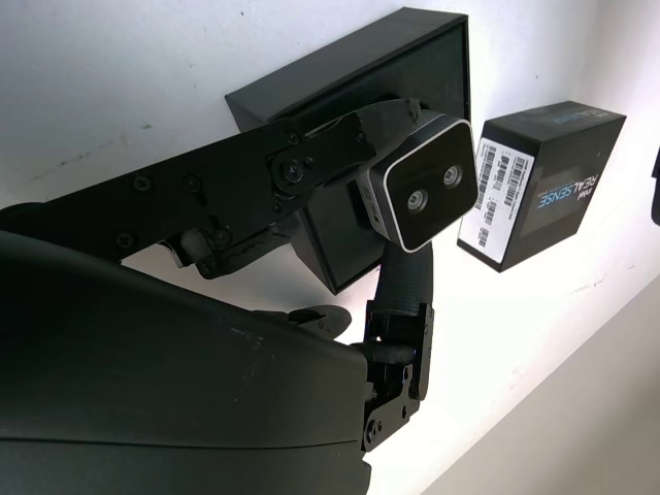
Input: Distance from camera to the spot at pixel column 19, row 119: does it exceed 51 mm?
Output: yes
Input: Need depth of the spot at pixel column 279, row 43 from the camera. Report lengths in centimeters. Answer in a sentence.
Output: The range from the camera to the spot at pixel column 279, row 43 is 14.8 cm.
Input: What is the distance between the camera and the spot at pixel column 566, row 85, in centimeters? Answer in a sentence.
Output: The z-distance from the camera to the spot at pixel column 566, row 85 is 25.7 cm.
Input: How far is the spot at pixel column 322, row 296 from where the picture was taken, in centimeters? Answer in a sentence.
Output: The spot at pixel column 322, row 296 is at a depth of 23.8 cm.
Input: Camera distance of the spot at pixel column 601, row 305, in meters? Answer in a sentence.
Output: In camera coordinates, the spot at pixel column 601, row 305 has a depth of 0.608 m.
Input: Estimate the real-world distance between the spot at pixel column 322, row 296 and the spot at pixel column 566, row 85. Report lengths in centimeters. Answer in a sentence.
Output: The estimated distance from the spot at pixel column 566, row 85 to the spot at pixel column 322, row 296 is 20.5 cm.
